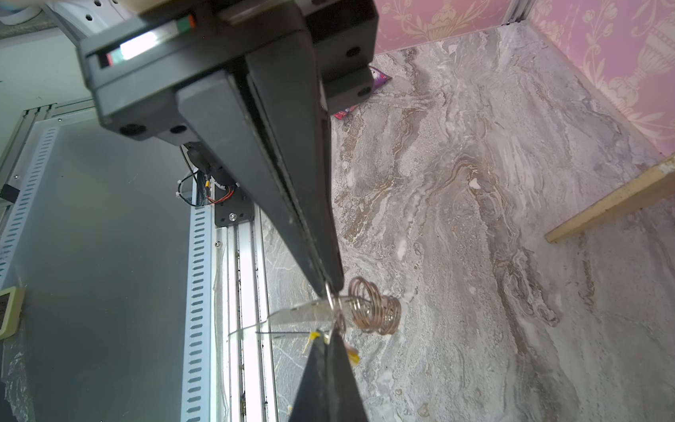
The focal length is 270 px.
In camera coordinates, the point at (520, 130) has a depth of 53.2 centimetres.
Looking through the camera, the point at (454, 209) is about 47.0 centimetres away.
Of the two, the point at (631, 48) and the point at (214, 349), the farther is the point at (631, 48).
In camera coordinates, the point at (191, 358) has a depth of 39.4 centimetres.
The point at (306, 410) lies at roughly 6.5 centimetres from the camera.
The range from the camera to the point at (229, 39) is 7.6 centimetres.
